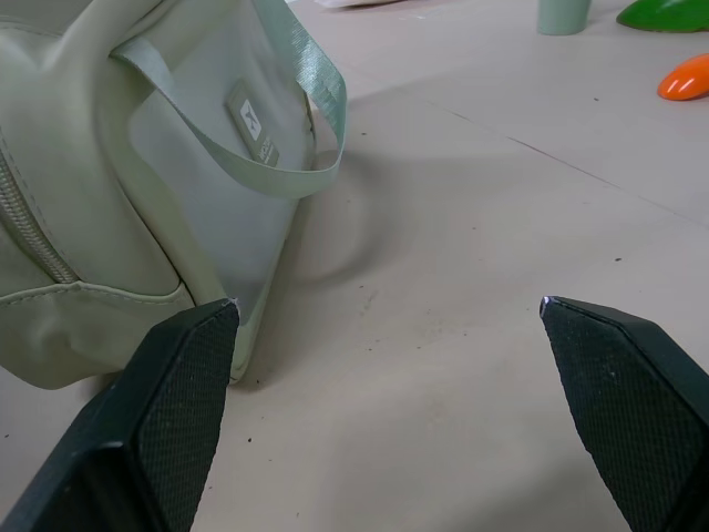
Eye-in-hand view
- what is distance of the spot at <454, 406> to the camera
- 0.163 m
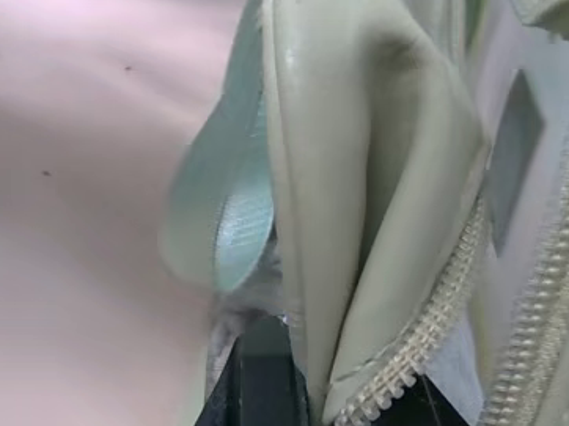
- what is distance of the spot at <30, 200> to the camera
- 0.245 m
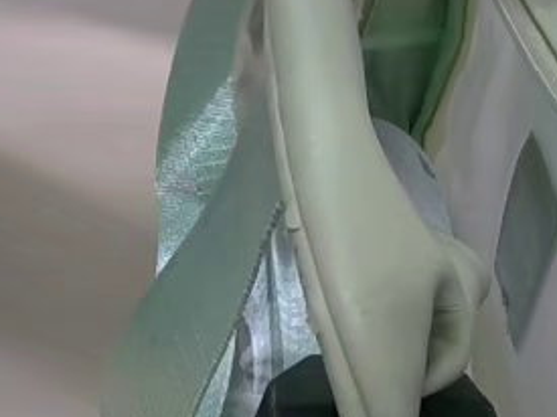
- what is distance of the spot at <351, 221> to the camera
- 0.076 m
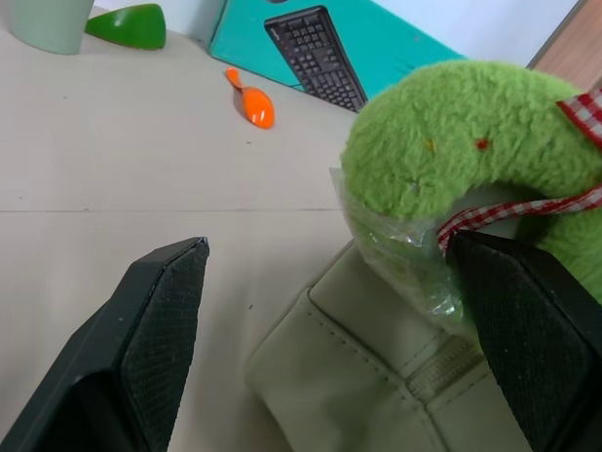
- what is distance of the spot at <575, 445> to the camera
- 0.061 m
